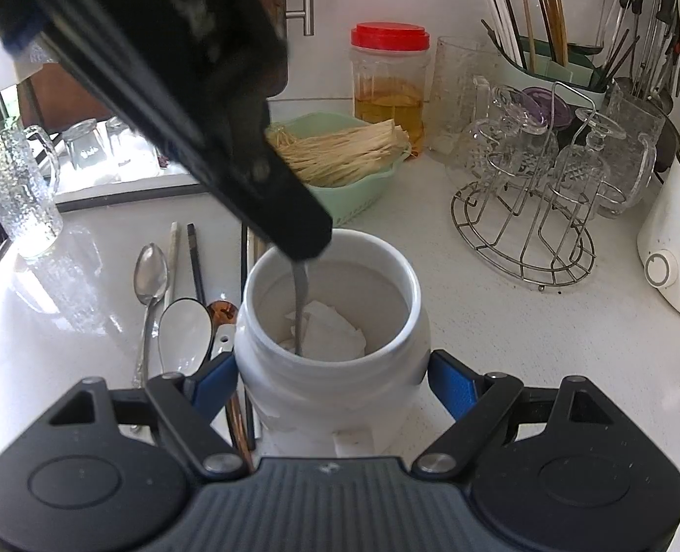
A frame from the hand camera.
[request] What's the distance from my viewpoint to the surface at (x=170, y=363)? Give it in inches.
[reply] 9.4
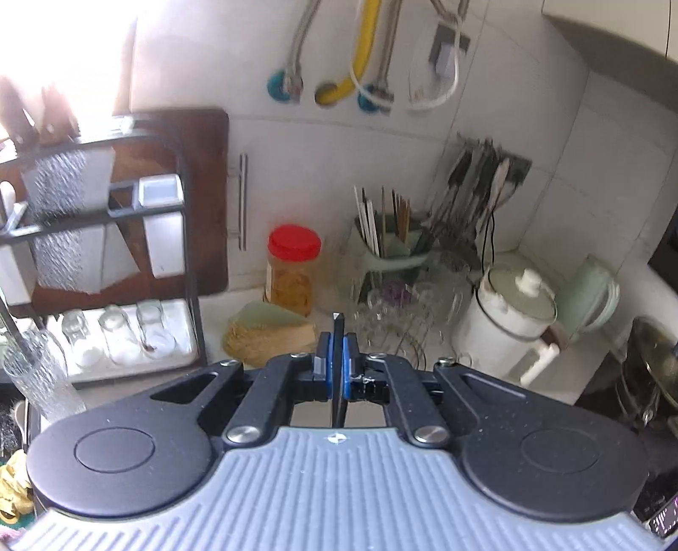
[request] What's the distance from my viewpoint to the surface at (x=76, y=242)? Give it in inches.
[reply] 10.7
